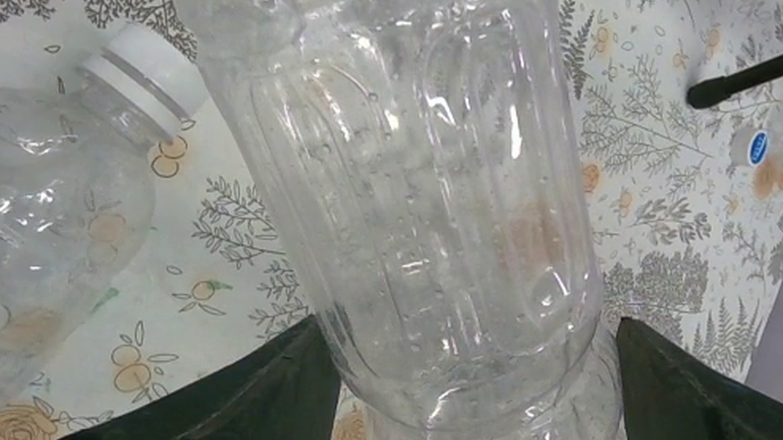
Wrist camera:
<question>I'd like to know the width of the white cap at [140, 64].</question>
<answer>About 0.8 inches.</answer>
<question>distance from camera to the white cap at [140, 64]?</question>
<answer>About 6.9 inches.</answer>
